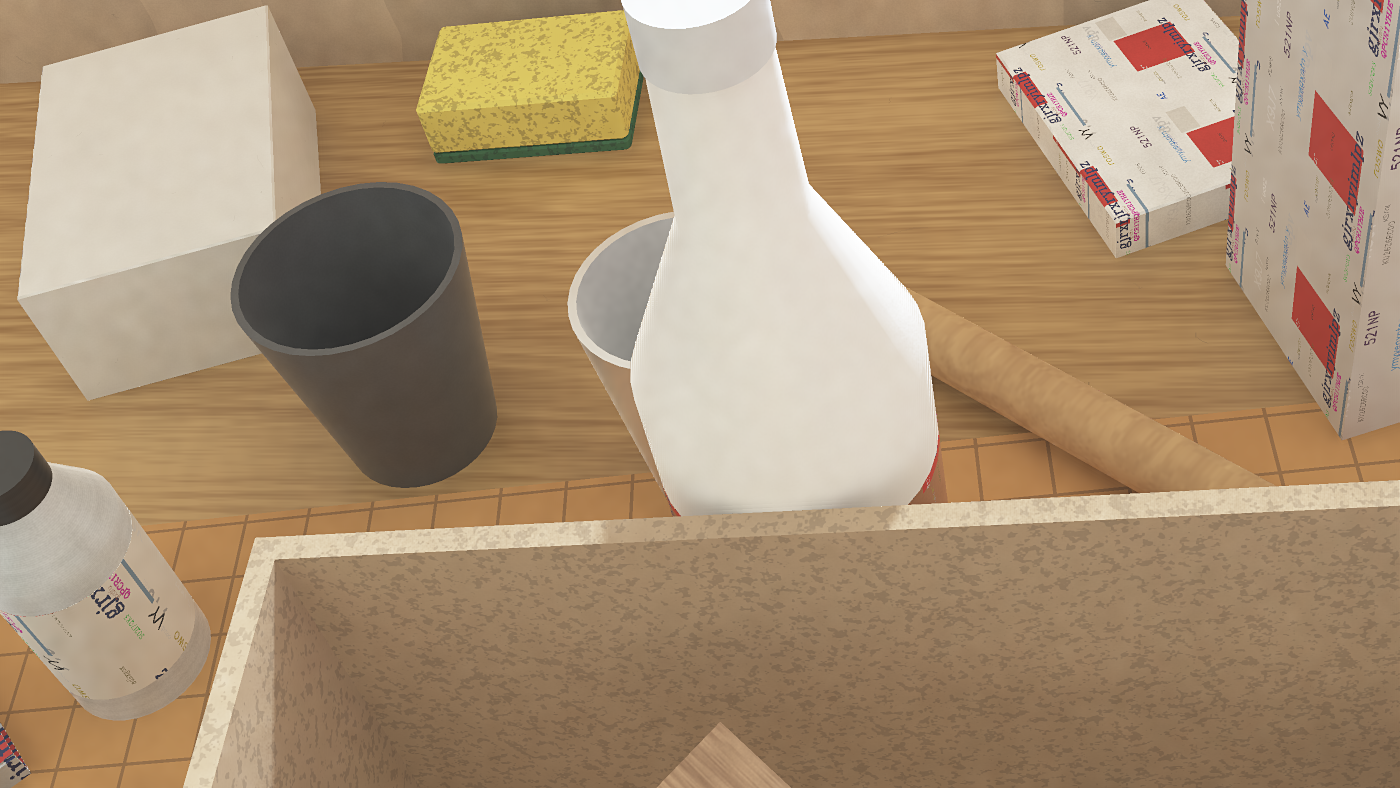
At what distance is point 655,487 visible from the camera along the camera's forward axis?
0.66 m

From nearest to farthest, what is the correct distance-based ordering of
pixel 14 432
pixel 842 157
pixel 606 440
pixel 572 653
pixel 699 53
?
pixel 699 53 → pixel 572 653 → pixel 14 432 → pixel 606 440 → pixel 842 157

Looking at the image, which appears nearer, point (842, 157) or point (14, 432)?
point (14, 432)

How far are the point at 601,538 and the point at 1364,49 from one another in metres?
0.27

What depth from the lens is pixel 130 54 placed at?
0.80 m

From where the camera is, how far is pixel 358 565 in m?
0.45

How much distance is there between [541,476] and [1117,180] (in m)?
0.26

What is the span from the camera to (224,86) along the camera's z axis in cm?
76.9

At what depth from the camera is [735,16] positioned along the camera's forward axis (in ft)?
1.15

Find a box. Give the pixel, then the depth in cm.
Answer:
[1134,117], 71.5 cm

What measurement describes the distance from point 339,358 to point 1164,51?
1.216ft

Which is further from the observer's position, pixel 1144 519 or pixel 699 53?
pixel 1144 519

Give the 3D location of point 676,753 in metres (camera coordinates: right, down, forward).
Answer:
(-0.007, 0.106, 0.514)

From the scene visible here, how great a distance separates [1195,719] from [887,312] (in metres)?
0.15

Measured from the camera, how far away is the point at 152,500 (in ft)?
2.32

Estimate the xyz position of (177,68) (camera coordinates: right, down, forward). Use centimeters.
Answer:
(-23.5, -14.6, 78.5)

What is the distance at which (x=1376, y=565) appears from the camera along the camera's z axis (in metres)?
0.42

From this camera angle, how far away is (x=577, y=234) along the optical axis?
30.00 inches
